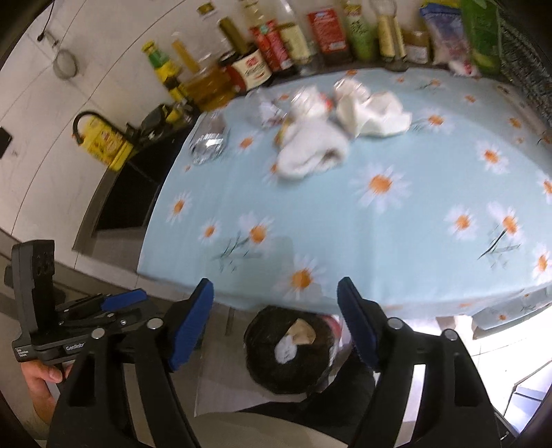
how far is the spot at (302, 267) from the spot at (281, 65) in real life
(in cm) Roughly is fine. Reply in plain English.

Somewhere around 43 centimetres.

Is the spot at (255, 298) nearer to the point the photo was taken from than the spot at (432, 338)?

nope

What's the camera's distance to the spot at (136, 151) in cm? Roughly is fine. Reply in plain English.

Roughly 62 centimetres.

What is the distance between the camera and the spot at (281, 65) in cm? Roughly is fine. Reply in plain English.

It's 37 centimetres away.

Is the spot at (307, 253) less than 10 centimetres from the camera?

nope

